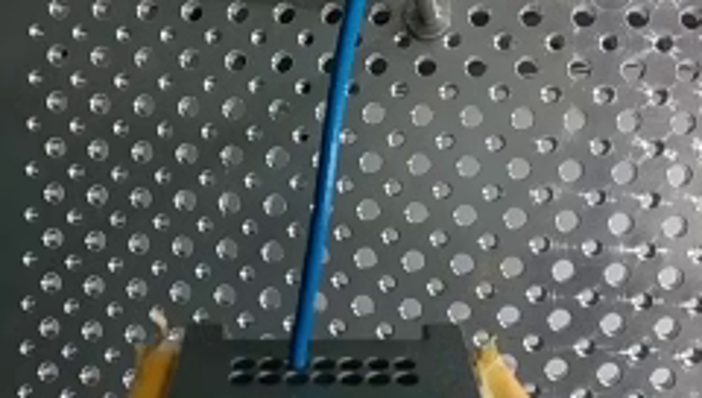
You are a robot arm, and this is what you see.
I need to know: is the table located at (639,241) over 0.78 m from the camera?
no
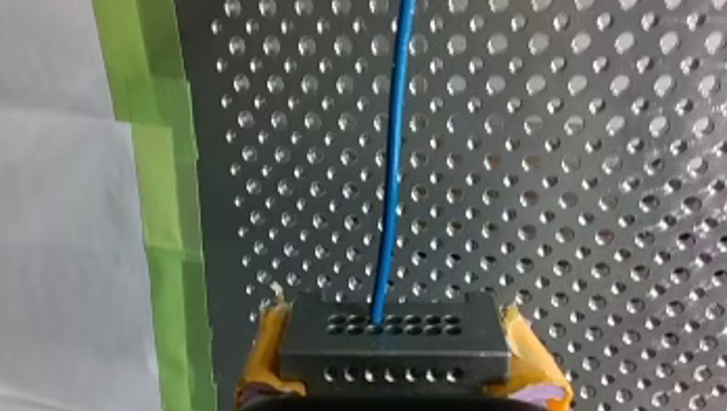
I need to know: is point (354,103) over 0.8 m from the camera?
no
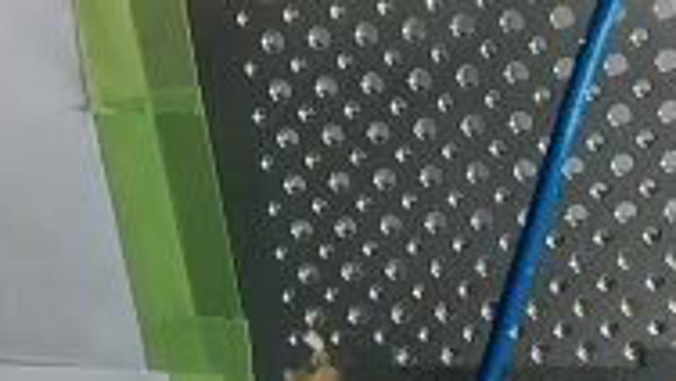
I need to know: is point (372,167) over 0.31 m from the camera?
yes
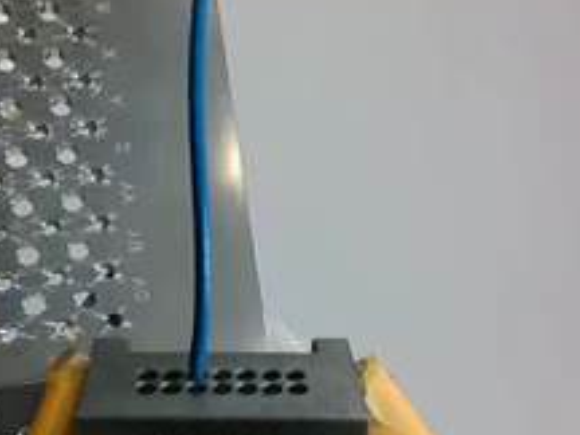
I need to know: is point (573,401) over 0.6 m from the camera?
no
